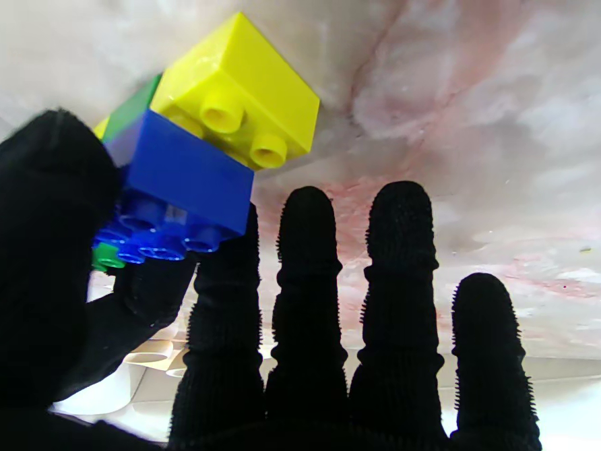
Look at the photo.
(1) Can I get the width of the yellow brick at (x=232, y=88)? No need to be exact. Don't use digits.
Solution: Four centimetres.
